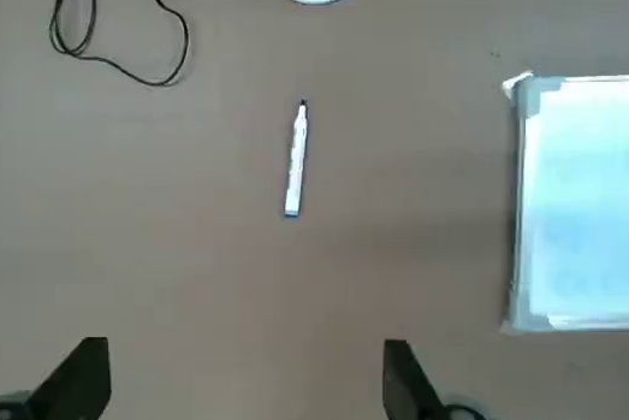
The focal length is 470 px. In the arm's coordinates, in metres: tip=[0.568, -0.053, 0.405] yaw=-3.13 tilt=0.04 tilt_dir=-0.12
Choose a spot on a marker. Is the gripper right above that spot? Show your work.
Marker: pixel (302, 118)
Going straight down, the gripper lands at: (285, 195)
Error right in the image ≈ 0.020 m
Error up in the image ≈ 0.091 m
Image right, in the arm's axes = (cos(yaw), sin(yaw)) = (cos(-3.13), sin(-3.13)) = (-1.000, -0.012)
Image up, in the arm's axes = (-sin(yaw), cos(yaw)) = (0.012, -1.000)
Move = error right × image right + error up × image up = 0.020 × (-1.000, -0.012) + 0.091 × (0.012, -1.000) = (-0.019, -0.091) m
New position = tip + move = (0.568, -0.053) + (-0.019, -0.091) = (0.549, -0.144) m
Distance to move = √((-0.019)² + (-0.091)²) = 0.093 m
Lined up (within 0.02 m)? 0.093 ≥ 0.02, so no
